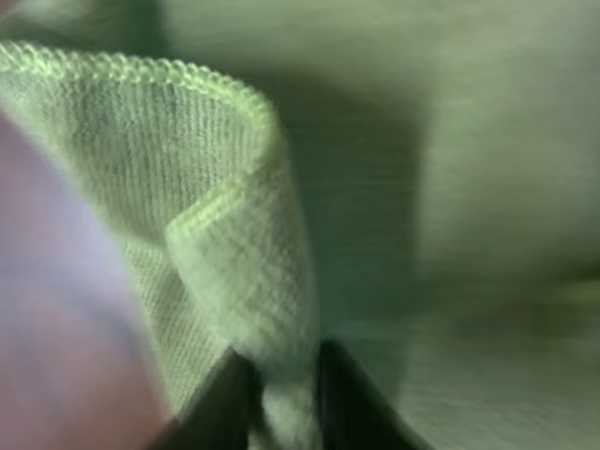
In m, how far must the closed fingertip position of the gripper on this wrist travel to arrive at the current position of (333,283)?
0.03

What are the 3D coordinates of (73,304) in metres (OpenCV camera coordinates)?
(-0.083, 0.029, 0.143)

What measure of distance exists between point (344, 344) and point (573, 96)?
0.09 metres

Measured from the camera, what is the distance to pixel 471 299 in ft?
0.38

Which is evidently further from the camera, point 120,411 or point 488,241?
point 120,411

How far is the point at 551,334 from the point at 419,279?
4.1 cm

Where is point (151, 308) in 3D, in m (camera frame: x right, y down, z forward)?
(-0.048, 0.027, 0.128)

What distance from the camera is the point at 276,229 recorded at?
93 millimetres

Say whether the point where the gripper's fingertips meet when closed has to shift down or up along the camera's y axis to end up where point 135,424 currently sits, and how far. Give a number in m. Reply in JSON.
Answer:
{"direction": "down", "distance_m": 0.043}

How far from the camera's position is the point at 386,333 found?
4.73 inches

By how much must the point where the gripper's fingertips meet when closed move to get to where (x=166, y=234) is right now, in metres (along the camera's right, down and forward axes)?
(-0.033, -0.032, 0.019)

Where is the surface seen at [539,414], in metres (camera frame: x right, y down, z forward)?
(0.069, 0.055, 0.121)

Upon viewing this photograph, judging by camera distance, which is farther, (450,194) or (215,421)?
(450,194)

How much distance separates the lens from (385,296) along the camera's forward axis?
0.386ft

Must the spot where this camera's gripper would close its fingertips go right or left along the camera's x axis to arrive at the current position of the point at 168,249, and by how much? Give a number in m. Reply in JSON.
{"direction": "left", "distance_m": 0.033}

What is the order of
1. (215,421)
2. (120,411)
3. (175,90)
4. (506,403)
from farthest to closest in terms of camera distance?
(120,411), (506,403), (175,90), (215,421)

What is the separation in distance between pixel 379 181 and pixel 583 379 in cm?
8.1

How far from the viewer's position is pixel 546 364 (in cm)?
11.7

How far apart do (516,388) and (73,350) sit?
0.496ft

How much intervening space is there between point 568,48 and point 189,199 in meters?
0.10

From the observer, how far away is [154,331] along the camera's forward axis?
0.13 m

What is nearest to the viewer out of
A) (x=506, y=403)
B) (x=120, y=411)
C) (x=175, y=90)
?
(x=175, y=90)

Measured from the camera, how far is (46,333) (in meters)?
0.15

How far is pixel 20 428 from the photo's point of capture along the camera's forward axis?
6.49 inches

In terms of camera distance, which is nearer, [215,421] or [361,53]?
[215,421]

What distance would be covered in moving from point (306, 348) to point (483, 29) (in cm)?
8.7

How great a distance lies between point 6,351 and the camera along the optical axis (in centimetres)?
15.4
